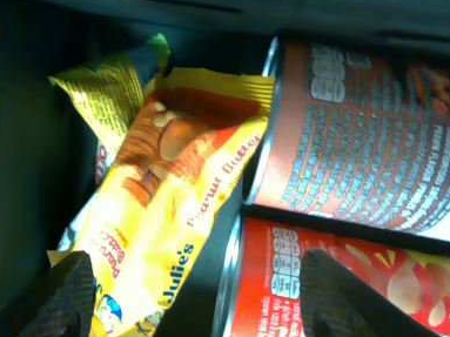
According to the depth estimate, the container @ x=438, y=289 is fourteen centimetres from the camera.
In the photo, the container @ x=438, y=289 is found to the right of the gripper.
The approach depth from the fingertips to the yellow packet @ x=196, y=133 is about five centimetres.
